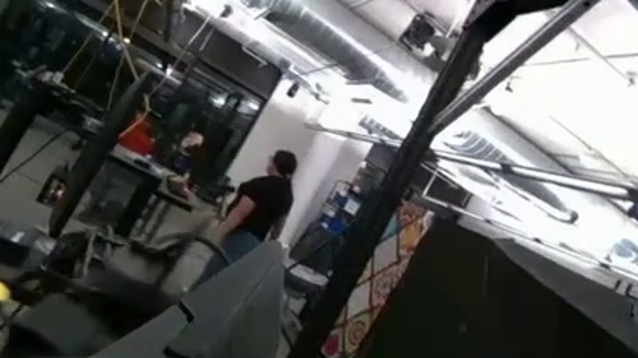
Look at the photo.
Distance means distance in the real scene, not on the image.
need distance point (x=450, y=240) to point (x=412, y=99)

189 centimeters

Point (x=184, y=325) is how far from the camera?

7 centimeters

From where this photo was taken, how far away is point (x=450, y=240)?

362 centimeters

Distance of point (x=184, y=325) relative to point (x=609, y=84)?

396 centimeters

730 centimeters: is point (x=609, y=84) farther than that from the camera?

no

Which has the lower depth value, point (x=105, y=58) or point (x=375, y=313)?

point (x=375, y=313)

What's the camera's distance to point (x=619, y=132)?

392 centimeters

